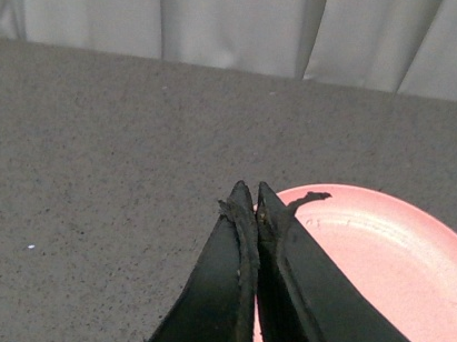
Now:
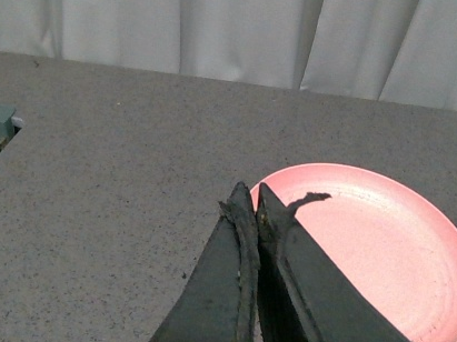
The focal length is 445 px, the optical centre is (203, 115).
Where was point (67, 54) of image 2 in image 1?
[30, 35]
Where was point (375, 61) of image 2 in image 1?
[395, 47]
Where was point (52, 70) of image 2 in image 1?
[12, 55]
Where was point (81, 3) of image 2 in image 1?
out of view
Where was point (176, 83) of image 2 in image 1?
[156, 72]
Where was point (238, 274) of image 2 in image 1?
on the gripper
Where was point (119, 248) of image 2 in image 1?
[63, 301]
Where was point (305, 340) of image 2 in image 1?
on the gripper
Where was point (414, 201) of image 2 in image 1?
[444, 238]
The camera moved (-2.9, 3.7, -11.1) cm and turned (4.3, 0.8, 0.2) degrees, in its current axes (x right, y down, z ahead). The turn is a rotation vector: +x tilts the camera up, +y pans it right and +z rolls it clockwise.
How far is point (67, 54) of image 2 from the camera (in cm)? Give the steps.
Same point in image 1: (30, 35)
Lens distortion: small
With the camera's turn undone = (30, 35) rotated by (-4.3, -0.8, -0.2) degrees = (24, 69)
Parallax in x = 24 - 67 = -43 px
Pixels from centre = 24 - 203 = -179 px
Depth = (focal length * move right - pixels from centre * move ahead) / parallax = (445 * (-2.9) - (-179) * (-11.1)) / (-43) = (-1290.5 - 1986.9) / (-43) = -3277.4 / (-43) = 76.2 cm
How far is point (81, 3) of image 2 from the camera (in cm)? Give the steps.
Same point in image 1: out of view, so can't triangulate
Depth: about 70.9 cm
